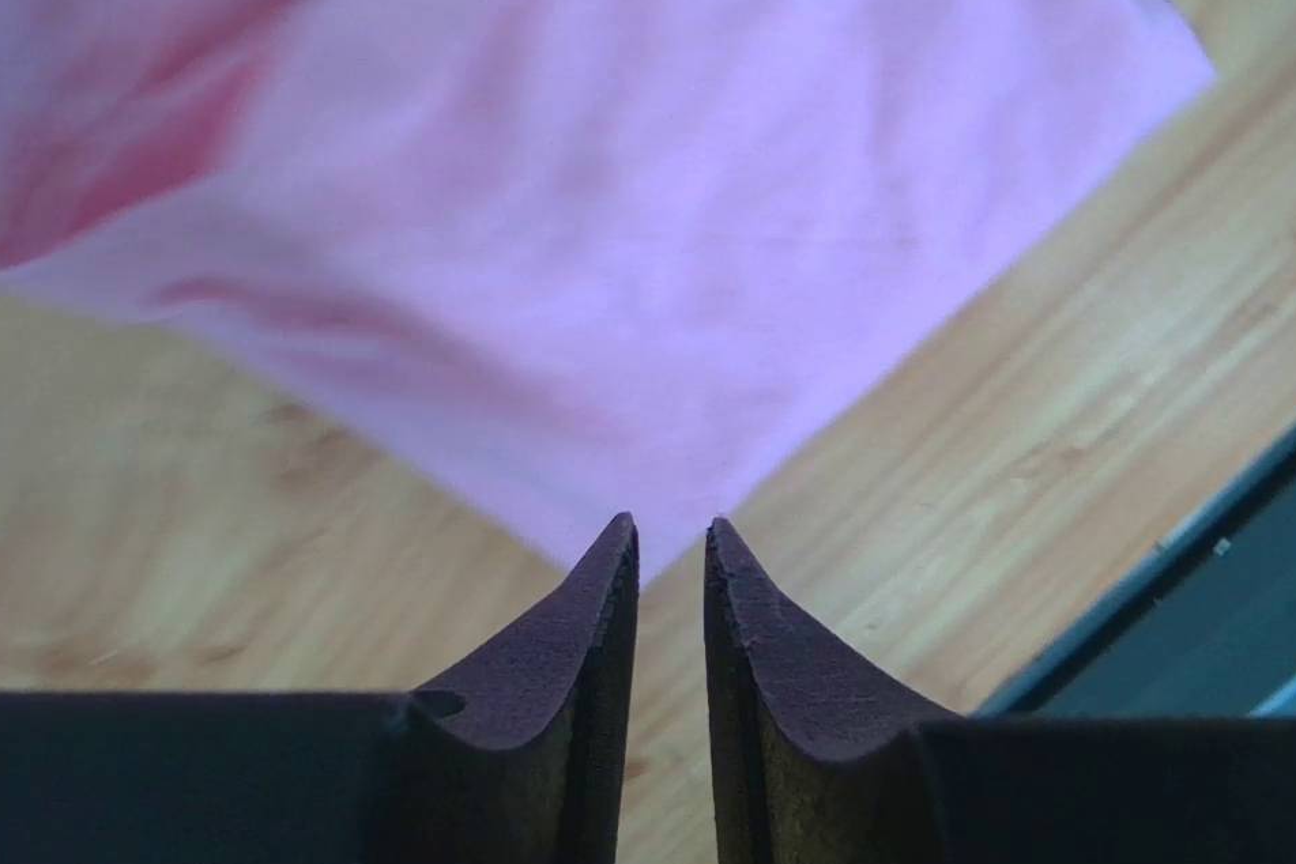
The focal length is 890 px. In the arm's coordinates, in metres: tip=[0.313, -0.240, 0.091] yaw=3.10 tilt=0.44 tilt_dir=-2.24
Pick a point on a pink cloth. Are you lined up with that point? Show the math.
Pink cloth: at (609, 192)
Spot straight below the gripper: (594, 365)
Offset right in the image ≈ 0.004 m
Offset up in the image ≈ 0.041 m
Image right, in the arm's axes = (cos(yaw), sin(yaw)) = (cos(3.10), sin(3.10)) = (-0.999, 0.042)
Image up, in the arm's axes = (-sin(yaw), cos(yaw)) = (-0.042, -0.999)
Move = offset right × image right + offset up × image up = 0.004 × (-0.999, 0.042) + 0.041 × (-0.042, -0.999) = (-0.006, -0.041) m
New position = tip + move = (0.313, -0.240) + (-0.006, -0.041) = (0.307, -0.281) m
Length of the move = √((-0.006)² + (-0.041)²) = 0.041 m
Lined up (within 0.02 m)? 0.041 ≥ 0.02, so no
